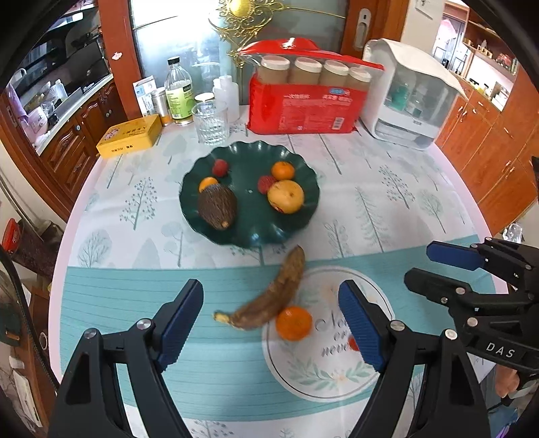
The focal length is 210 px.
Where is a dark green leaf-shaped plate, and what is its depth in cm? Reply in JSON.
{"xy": [259, 224], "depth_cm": 33.0}
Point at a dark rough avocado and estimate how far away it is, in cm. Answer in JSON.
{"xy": [218, 202], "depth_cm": 28.6}
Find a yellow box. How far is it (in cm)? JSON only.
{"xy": [137, 134], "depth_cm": 39.9}
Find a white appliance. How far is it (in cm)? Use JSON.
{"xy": [408, 102], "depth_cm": 38.2}
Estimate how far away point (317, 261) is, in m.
0.31
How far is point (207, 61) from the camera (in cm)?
43.5
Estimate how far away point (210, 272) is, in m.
0.29
